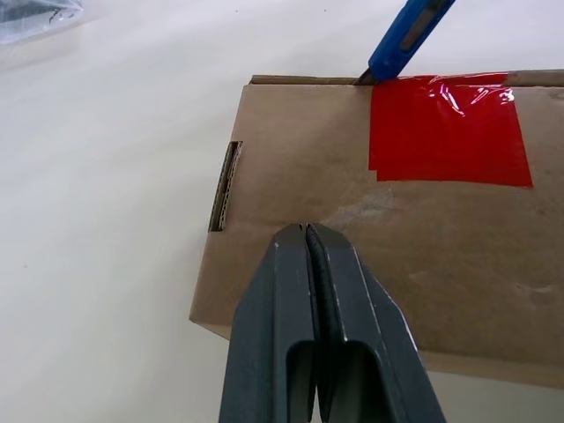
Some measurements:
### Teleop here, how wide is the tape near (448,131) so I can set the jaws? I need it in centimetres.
4.8 cm

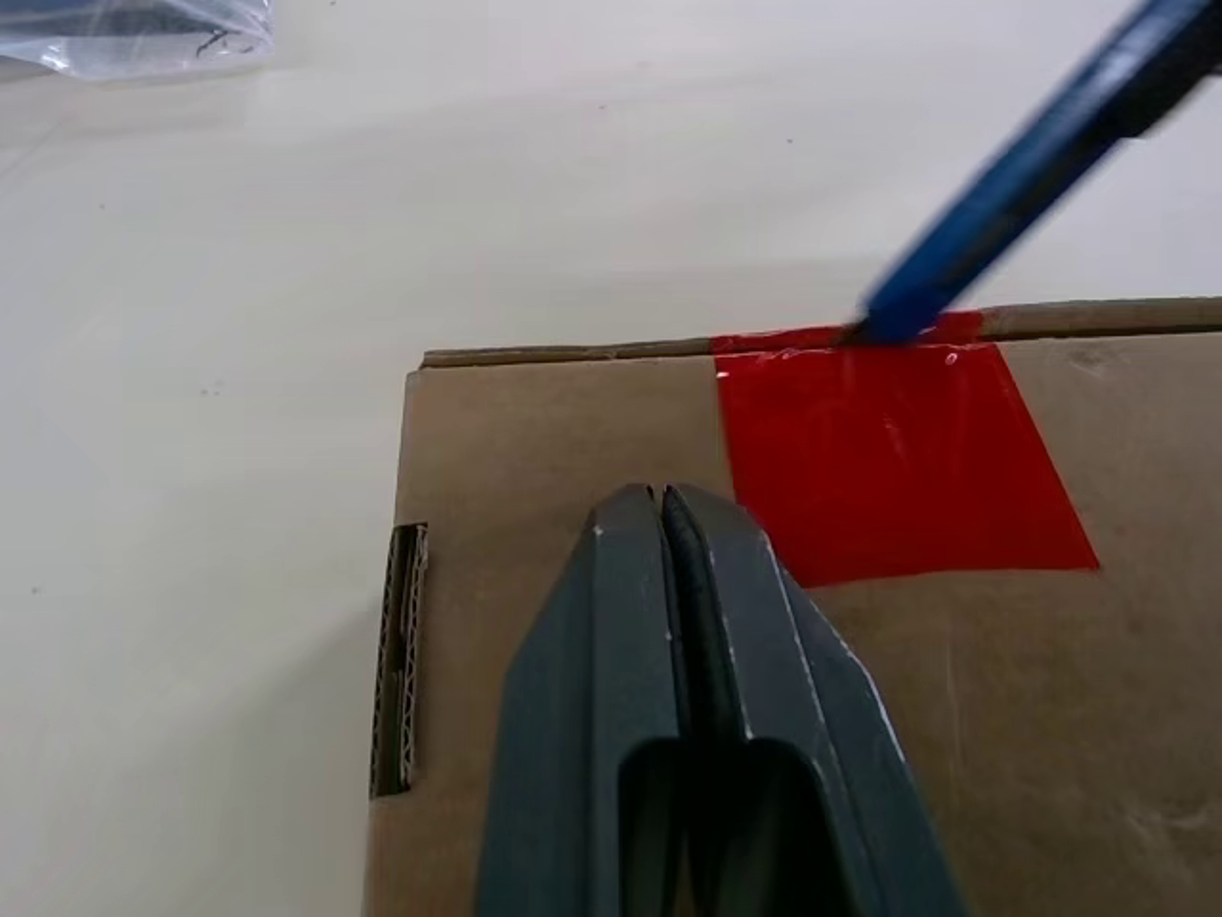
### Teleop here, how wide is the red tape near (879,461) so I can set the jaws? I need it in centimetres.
4.7 cm

